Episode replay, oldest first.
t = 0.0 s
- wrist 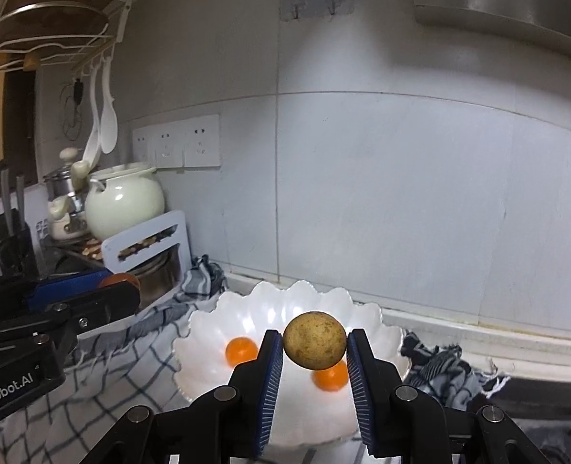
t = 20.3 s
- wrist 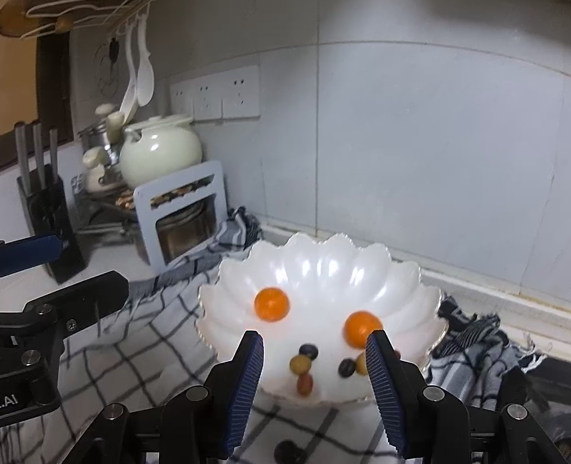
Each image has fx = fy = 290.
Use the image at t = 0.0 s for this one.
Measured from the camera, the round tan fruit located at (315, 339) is 4 inches away.
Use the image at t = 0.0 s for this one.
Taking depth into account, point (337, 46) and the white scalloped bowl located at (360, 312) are 15 inches apart.
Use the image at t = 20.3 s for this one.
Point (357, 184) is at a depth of 16 inches.
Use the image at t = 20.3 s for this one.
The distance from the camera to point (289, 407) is 10 inches.
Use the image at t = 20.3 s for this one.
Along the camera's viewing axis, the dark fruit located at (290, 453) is 8 inches out.
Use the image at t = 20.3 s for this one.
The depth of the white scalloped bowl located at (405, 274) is 15 inches.
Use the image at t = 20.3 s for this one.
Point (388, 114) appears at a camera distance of 14 inches.
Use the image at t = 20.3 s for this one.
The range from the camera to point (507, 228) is 12 inches.
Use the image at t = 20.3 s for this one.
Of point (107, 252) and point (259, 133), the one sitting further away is point (107, 252).
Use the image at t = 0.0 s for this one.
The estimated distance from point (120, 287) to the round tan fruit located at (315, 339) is 4 inches.
